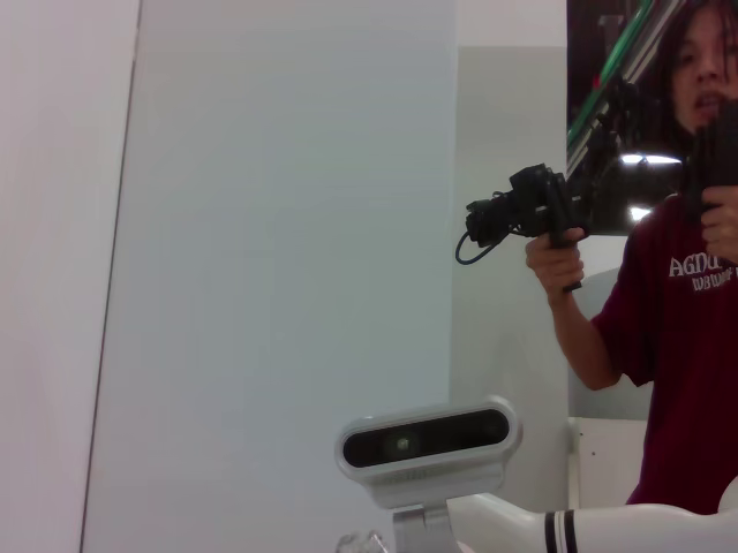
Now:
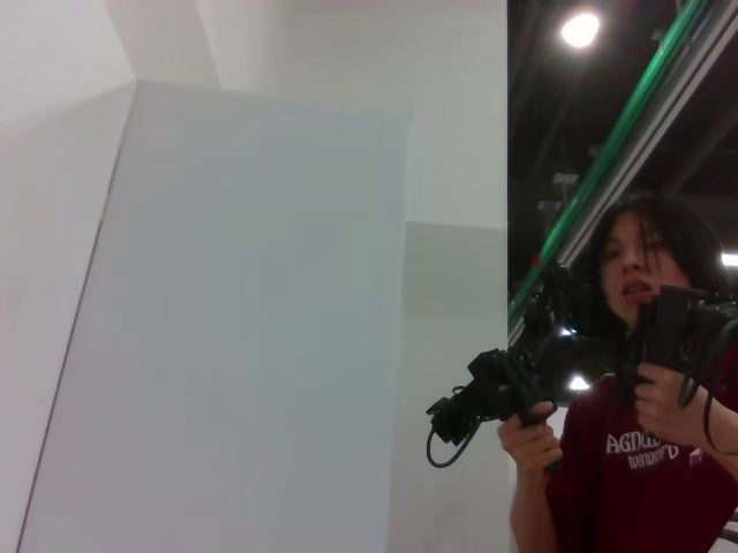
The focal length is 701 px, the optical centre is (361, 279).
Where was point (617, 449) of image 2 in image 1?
[681, 272]
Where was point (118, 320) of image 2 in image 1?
[164, 165]
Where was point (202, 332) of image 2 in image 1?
[250, 173]
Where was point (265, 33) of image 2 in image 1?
out of view
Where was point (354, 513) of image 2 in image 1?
[414, 344]
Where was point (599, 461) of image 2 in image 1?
[660, 284]
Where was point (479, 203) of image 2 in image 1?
[535, 19]
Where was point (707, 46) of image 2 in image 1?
out of view
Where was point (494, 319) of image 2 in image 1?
[551, 147]
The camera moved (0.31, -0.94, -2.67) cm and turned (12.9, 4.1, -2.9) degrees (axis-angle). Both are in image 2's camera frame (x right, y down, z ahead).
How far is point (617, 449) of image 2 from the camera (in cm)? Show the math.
Match in image 1: (681, 272)
Lens distortion: small
With the camera's turn undone = (681, 272) rotated by (-12.9, -4.1, 2.9) degrees = (625, 445)
Parallax in x = 625 - 617 = 8 px, too small to triangulate
Estimated depth ≈ 111.8 cm
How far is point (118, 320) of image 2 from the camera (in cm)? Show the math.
Match in image 1: (164, 165)
Lens distortion: small
With the camera's turn undone = (164, 165) rotated by (-12.9, -4.1, 2.9) degrees = (114, 312)
Parallax in y = 312 - 320 = -8 px, too small to triangulate
Estimated depth ≈ 83.6 cm
